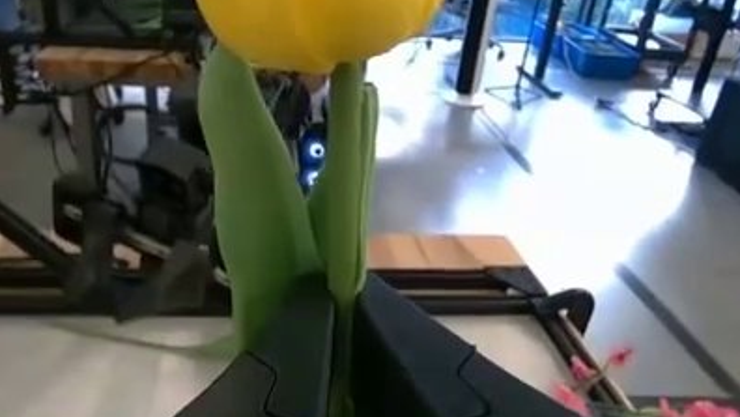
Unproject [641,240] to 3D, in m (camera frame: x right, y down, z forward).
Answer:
(1.234, 0.146, 2.938)

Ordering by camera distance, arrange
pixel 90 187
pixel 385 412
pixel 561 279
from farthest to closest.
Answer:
pixel 561 279
pixel 90 187
pixel 385 412

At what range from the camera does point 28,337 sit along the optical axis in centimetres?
62.3

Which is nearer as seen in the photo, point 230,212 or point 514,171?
point 230,212

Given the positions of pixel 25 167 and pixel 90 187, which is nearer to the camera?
pixel 90 187

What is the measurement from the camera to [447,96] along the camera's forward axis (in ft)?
15.111

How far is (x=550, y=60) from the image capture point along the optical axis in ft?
17.682

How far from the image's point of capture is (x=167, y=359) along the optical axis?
2.036 feet

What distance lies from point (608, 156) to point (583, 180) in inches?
17.70

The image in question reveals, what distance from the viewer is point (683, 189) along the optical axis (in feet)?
11.476

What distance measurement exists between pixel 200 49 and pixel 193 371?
1.299 m

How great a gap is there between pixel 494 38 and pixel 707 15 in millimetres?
1491

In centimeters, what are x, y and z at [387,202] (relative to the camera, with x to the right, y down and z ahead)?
(7.6, -2.8, 302.0)

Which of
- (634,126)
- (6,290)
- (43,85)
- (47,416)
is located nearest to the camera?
(47,416)

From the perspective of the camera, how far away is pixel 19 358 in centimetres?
59.4

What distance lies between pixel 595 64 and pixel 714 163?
172.3 cm

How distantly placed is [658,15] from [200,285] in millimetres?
5359

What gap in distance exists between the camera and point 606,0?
5.106m

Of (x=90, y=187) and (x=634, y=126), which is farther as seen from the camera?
(x=634, y=126)

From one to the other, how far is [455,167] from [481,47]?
1.617 m

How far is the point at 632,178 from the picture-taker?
355.8cm

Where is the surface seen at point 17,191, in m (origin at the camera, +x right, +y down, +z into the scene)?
(-1.675, -0.080, 2.683)

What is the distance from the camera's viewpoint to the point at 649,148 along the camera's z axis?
3985 millimetres
